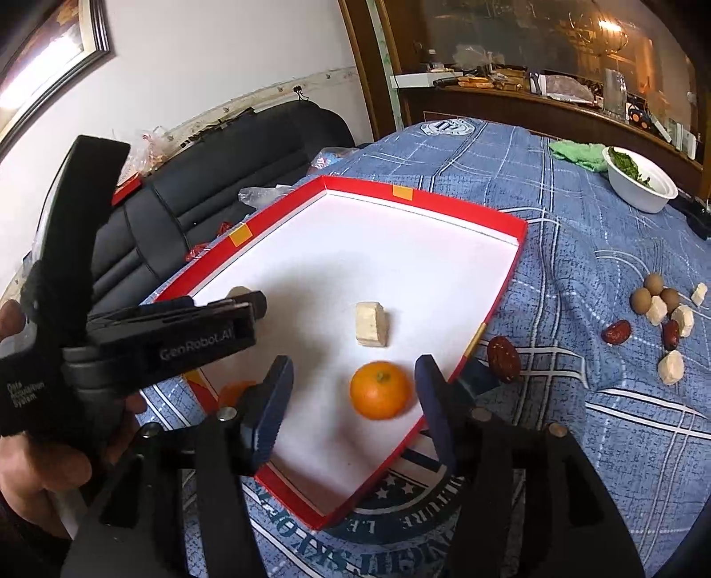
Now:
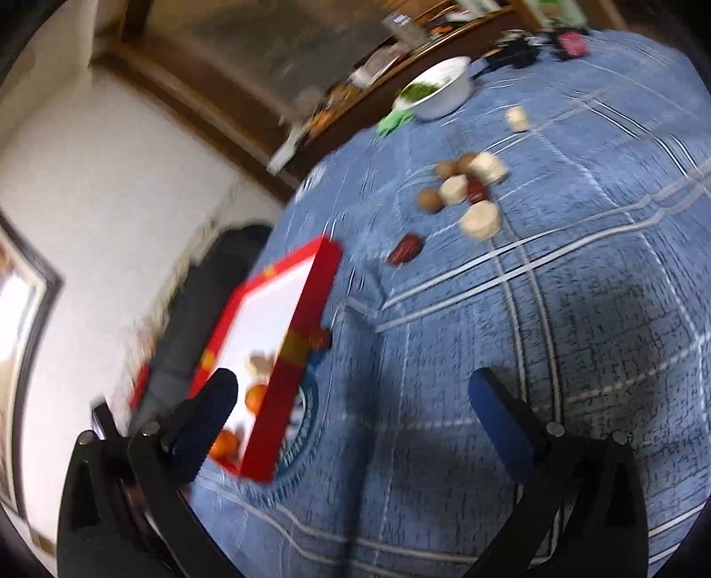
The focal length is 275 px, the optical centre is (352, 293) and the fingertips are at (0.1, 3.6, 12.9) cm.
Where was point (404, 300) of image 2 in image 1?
[623, 397]
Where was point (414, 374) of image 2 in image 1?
[603, 475]
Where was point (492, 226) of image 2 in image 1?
[676, 380]
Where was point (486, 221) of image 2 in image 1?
[679, 374]
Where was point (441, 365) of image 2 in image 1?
[622, 476]
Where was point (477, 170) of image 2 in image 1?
[683, 320]
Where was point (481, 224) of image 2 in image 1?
[676, 375]
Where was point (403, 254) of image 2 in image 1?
[621, 340]
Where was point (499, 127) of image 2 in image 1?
[686, 283]
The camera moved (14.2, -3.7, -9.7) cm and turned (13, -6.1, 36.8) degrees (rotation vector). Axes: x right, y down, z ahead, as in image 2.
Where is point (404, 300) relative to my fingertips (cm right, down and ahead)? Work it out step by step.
Match in image 1: (623, 397)
Lens distortion: too large to triangulate
Depth by eye ~ 17.7 cm
Right of the camera = (x - centre x) * depth / focal length = (404 - 352) * 17.7 / 275 = 3.3 cm
Down from the camera = (y - centre y) * depth / focal length = (300 - 293) * 17.7 / 275 = 0.5 cm
Offset = (right, down, depth) - fingertips = (3.3, 0.5, 17.7) - (0.1, 3.6, 12.9) = (3.2, -3.1, 4.8) cm
Between the fingers? no
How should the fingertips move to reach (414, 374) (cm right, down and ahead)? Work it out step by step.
Match in image 1: (603, 475)
Lens distortion: too large to triangulate
Depth by eye ~ 14.0 cm
Right of the camera ~ 3.4 cm
Down from the camera ~ 4.4 cm
Offset = (right, down, depth) - fingertips = (3.4, 4.4, 14.0) - (0.1, 3.6, 12.9) = (3.3, 0.8, 1.1) cm
Between the fingers? maybe
